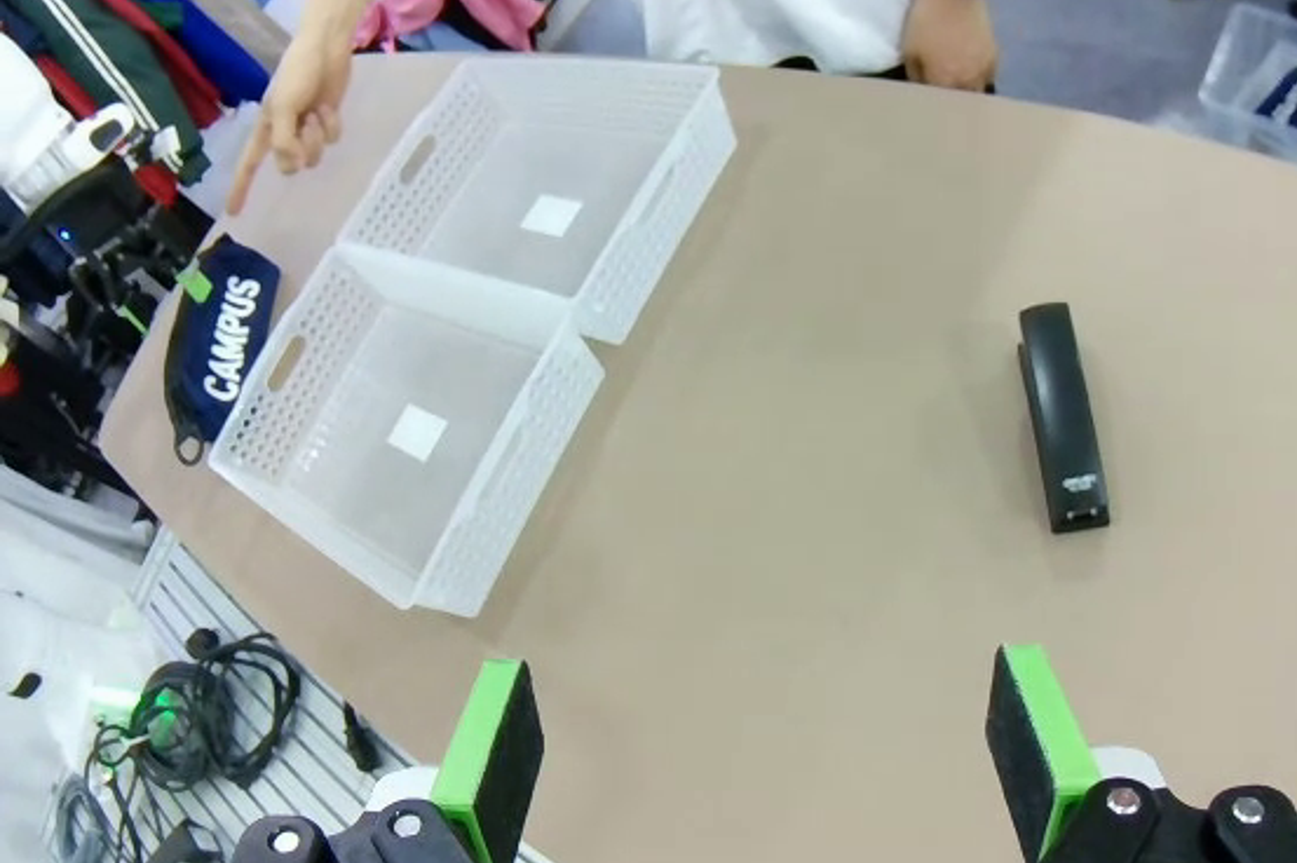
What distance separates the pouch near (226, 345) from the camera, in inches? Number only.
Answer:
28
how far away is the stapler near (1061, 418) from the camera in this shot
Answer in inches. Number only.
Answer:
17
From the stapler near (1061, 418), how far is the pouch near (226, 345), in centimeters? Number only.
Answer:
74
